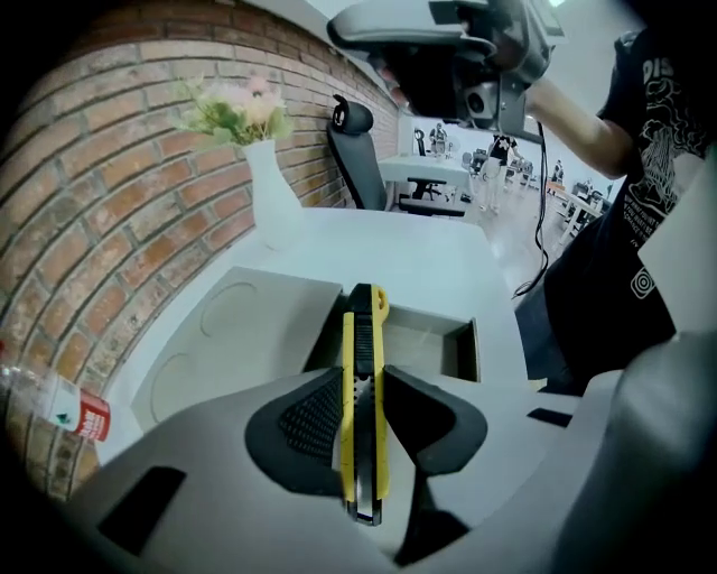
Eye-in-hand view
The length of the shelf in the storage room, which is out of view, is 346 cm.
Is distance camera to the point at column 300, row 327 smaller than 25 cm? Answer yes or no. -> Yes.
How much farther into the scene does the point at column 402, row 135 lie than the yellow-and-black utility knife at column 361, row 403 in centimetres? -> About 170.8 cm.
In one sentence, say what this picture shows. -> The picture shows a gripper holding a utility knife over an open box on a white table, in a bright office-like room with a brick wall.
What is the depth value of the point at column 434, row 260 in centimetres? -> About 27.8 cm.
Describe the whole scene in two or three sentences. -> A gripper with black fingers holds a yellow and black utility knife above an open box on a white table beside a brick wall. A white vase of flowers and a bottle with a red label are near the wall, and a person in a dark printed T-shirt stands on the right. Behind them is a bright room with desks, office chairs and other people.
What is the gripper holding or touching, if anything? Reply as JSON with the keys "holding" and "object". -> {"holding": true, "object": "yellow and black utility knife"}
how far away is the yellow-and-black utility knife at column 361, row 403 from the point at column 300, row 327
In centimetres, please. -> About 8.3 cm.
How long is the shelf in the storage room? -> The shelf in the storage room is 346 cm long.
